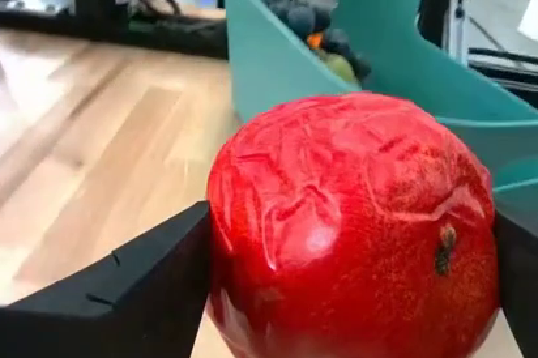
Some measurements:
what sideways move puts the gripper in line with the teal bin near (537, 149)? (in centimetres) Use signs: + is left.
-8.3
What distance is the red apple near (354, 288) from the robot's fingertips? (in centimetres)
3.4
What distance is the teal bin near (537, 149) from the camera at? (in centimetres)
17.5
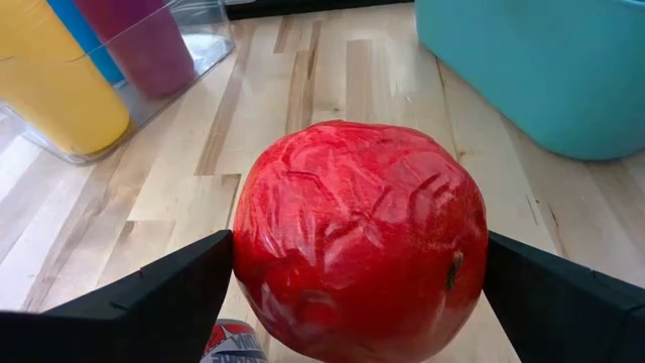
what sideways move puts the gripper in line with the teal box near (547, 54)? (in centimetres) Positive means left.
-13.1
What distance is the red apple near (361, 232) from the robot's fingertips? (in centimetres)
3.4
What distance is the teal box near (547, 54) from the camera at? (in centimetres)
20.5
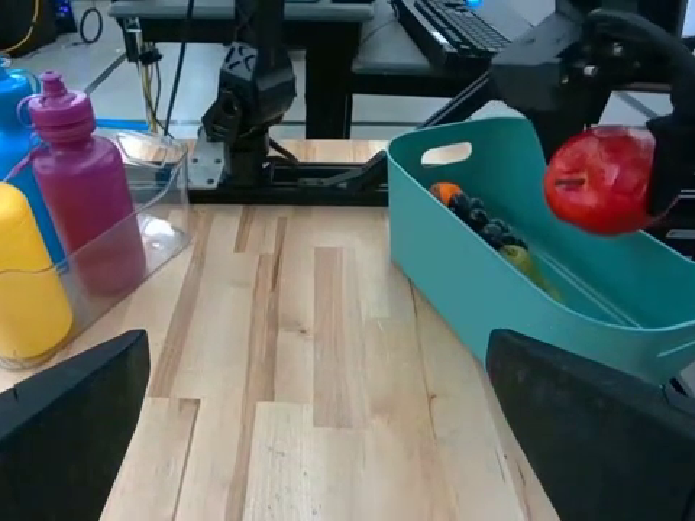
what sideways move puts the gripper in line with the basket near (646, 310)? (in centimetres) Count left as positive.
-30.4
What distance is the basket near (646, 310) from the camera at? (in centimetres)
39.8
